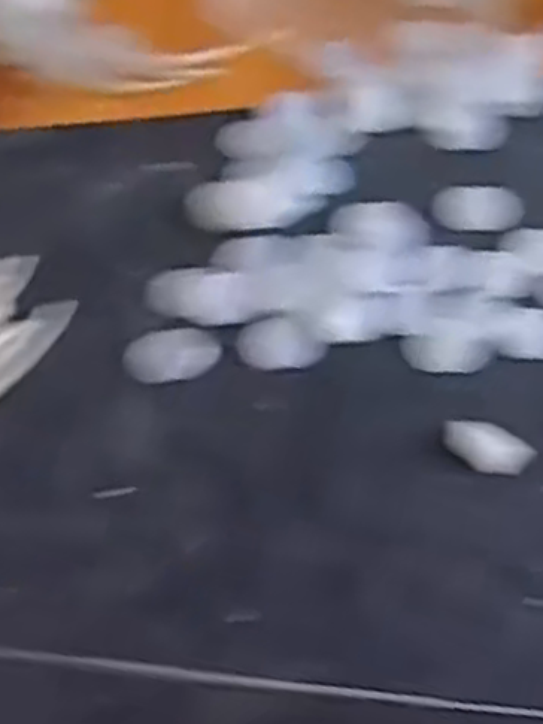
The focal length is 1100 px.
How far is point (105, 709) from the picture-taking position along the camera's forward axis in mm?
407

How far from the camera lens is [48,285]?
0.510m

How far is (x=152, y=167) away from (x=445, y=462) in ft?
0.698

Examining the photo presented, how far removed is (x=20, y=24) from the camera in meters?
0.588

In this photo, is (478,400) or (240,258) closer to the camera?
(478,400)

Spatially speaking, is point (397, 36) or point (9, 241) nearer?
point (9, 241)

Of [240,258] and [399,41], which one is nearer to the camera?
[240,258]

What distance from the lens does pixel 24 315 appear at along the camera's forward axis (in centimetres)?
50.1

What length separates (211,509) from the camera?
438 millimetres

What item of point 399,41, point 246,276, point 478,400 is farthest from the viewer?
point 399,41

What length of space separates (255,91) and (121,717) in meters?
0.315

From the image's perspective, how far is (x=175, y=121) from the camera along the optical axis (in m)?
0.562

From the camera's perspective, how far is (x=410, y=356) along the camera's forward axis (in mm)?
465

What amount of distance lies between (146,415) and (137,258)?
0.273 feet

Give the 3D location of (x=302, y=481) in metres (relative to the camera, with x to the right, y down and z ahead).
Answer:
(0.013, 0.048, 0.440)

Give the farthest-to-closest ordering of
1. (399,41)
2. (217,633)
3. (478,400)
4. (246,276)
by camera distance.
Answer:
1. (399,41)
2. (246,276)
3. (478,400)
4. (217,633)

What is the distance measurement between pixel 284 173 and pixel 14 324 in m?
0.143

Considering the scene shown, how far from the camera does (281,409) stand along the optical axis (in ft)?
1.509

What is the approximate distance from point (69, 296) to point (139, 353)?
48 millimetres

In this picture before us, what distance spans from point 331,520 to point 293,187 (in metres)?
0.173

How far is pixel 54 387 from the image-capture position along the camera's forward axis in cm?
48.2

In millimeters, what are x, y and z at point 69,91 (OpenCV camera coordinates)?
(-102, -137, 579)

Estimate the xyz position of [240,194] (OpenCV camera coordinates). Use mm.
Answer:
(-14, -79, 525)
